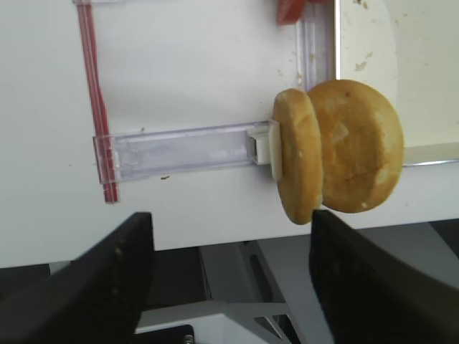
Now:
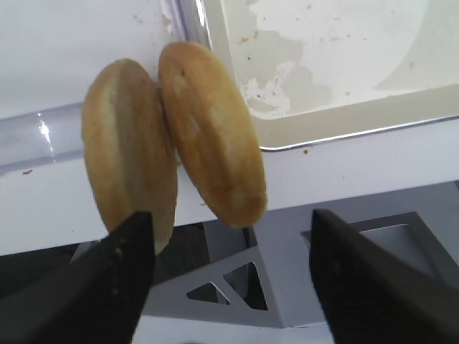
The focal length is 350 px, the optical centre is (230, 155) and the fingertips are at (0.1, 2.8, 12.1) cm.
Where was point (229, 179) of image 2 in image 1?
[379, 160]
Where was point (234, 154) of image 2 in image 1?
[389, 140]
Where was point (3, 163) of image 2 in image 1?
[150, 166]
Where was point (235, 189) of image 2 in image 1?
[383, 167]
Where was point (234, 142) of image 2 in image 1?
[390, 133]
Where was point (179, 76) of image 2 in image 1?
[340, 97]
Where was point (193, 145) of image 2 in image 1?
[333, 148]
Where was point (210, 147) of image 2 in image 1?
[361, 142]
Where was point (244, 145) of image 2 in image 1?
[396, 135]
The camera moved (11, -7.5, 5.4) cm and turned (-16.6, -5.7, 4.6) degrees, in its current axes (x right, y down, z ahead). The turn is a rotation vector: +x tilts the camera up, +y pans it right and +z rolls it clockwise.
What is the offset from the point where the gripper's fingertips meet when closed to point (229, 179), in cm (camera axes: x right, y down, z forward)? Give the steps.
In image 1: (379, 160)
Lens distortion: small
Without the rotation = (379, 160) rotated by (16.6, 5.7, -4.6) degrees = (426, 39)
Shift in x = 426 - 229 = 197 px
Pixels from centre = 426 - 230 = 196 px
Depth = (focal length × move right - pixels from centre × move ahead) / shift = (350 × 11 - 196 × 5.4) / 197 = (3850 - 1058.4) / 197 = 2791.6 / 197 = 14.2 cm
Right of the camera = (x - centre x) × depth / focal length = (229 - 230) × 14.2 / 350 = 0.0 cm
Down from the camera = (y - centre y) × depth / focal length = (179 - 155) × 14.2 / 350 = 1.0 cm
Offset = (right, down, depth) - fingertips = (0.0, 1.0, 14.2) - (0.1, 2.8, 12.1) = (-0.1, -1.8, 2.1) cm
Between the fingers? no
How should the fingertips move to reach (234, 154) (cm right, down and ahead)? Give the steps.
In image 1: (389, 140)
Lens distortion: small
Without the rotation = (389, 140) rotated by (16.6, 5.7, -4.6) degrees = (439, 14)
Shift in x = 439 - 234 = 205 px
Pixels from centre = 439 - 230 = 209 px
Depth = (focal length × move right - pixels from centre × move ahead) / shift = (350 × 11 - 209 × 5.4) / 205 = (3850 - 1128.6) / 205 = 2721.4 / 205 = 13.3 cm
Right of the camera = (x - centre x) × depth / focal length = (234 - 230) × 13.3 / 350 = 0.2 cm
Down from the camera = (y - centre y) × depth / focal length = (154 - 155) × 13.3 / 350 = 0.0 cm
Offset = (right, down, depth) - fingertips = (0.2, 0.0, 13.3) - (0.1, 2.8, 12.1) = (0.1, -2.8, 1.2) cm
Between the fingers? no
